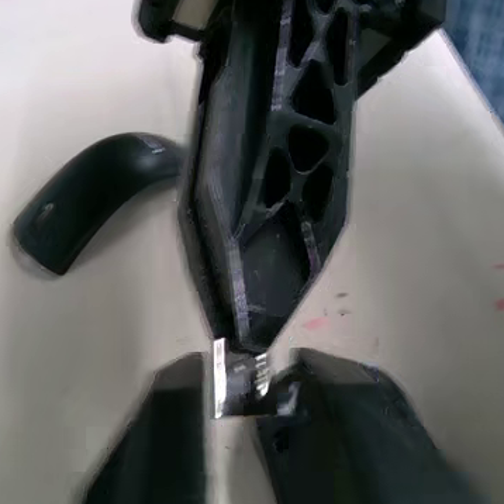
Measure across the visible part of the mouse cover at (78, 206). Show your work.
True size ≈ 9.6 cm
Edges: (24, 253), (160, 136)
Apparent size = √((160 - 24)² + (253 - 136)²) = 179 px
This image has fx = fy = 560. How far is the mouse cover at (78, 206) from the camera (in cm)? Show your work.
Depth = focal length × true size / apparent size = 560 × 9.6 / 179 = 30.0 cm
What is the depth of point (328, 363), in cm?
8.6
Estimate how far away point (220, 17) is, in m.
0.108
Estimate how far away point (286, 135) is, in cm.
8.9
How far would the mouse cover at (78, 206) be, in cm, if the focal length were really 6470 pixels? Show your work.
Depth = focal length × true size / apparent size = 6470 × 9.6 / 179 = 347.0 cm
